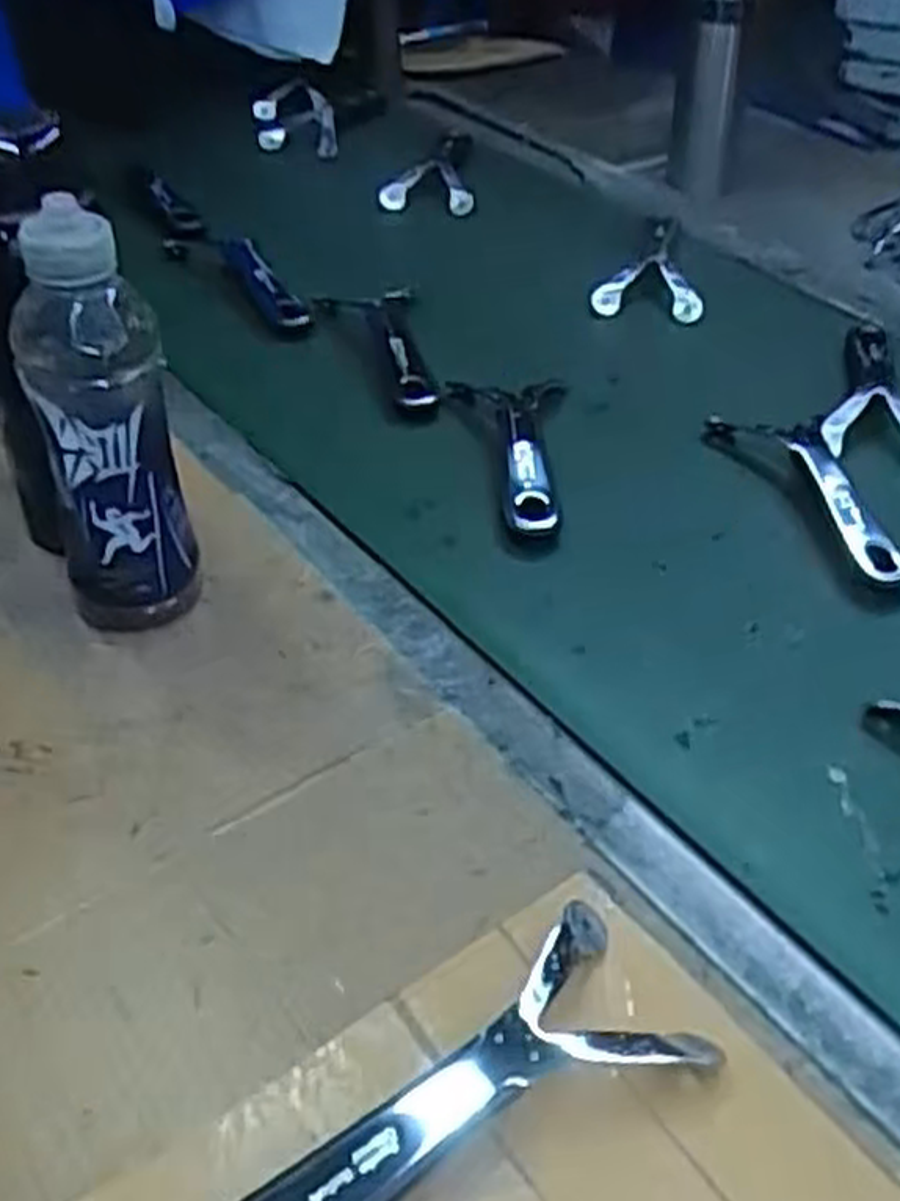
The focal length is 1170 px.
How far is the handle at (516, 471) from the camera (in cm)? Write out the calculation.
Edge pixels: (532, 384), (532, 543)
Physical span: about 10.5 cm
Apparent span = 543 - 384 = 159 px
Depth = focal length * physical span / apparent span = 1170 * 10.5 / 159 = 77.3 cm
